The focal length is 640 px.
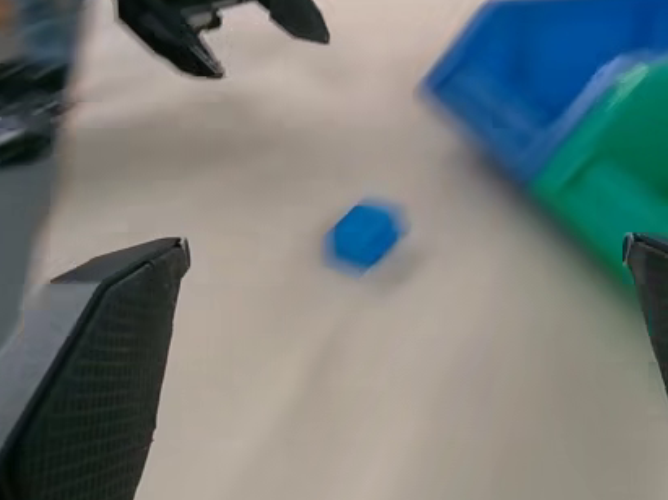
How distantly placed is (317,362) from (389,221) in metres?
0.076

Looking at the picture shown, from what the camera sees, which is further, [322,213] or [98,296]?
[322,213]

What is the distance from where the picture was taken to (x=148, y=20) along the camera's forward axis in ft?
1.159

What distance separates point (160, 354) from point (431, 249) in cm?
21.0

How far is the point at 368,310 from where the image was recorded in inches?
10.22

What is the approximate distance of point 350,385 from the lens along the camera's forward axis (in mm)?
227

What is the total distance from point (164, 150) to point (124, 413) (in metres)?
0.320

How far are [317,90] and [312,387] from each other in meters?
0.273

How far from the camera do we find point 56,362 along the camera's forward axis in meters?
0.065

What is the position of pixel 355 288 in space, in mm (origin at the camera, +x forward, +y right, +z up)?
(272, 9, -16)

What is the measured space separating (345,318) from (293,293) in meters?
0.028

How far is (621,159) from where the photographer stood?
0.262m

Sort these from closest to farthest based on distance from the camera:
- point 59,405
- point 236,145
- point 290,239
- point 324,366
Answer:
1. point 59,405
2. point 324,366
3. point 290,239
4. point 236,145

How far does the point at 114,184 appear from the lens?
348mm

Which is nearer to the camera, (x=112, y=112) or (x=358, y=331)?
(x=358, y=331)

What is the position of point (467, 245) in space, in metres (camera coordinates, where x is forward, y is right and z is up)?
(0.290, 0.061, 0.002)

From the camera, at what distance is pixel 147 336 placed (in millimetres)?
86

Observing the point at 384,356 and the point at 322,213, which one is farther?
the point at 322,213

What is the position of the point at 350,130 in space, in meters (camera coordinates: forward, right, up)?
(0.394, 0.011, 0.074)

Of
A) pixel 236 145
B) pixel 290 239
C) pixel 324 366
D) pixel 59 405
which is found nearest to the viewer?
pixel 59 405

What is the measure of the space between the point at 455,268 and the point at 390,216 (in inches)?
1.44

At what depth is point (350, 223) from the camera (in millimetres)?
282

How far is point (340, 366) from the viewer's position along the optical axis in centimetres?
23.6
